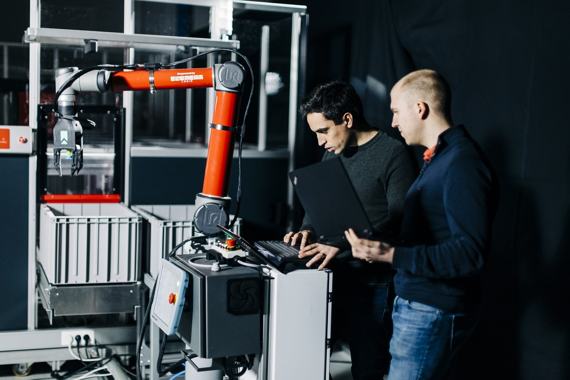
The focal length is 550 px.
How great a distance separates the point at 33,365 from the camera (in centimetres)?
299

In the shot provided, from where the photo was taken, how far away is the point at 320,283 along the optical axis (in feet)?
5.37

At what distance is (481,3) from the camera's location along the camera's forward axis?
2246 millimetres

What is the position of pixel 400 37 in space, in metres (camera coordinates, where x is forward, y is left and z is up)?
(2.72, -0.58, 0.76)

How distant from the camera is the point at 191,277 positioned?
5.23ft

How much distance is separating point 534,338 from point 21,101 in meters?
2.62

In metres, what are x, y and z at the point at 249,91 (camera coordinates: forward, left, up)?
(4.14, 0.27, 0.75)

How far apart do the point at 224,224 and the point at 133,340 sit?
139 centimetres

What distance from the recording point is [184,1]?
9.49 ft

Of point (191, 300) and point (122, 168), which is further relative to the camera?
point (122, 168)

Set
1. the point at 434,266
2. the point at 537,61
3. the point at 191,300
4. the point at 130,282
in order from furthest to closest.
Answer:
the point at 130,282
the point at 537,61
the point at 191,300
the point at 434,266

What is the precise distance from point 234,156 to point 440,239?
1786mm

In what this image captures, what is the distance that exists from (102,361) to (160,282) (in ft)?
4.62

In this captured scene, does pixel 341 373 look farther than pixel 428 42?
Yes

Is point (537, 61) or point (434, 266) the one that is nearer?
point (434, 266)

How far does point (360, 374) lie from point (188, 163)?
1598mm

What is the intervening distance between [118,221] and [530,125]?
1720mm

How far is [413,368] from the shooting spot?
1.44 m

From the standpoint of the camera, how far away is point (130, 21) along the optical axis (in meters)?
2.85

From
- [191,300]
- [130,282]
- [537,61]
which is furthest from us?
[130,282]

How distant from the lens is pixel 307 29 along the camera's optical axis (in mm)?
3660

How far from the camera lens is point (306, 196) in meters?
1.50

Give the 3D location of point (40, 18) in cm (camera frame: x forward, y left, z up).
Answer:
(276, 124, 86)
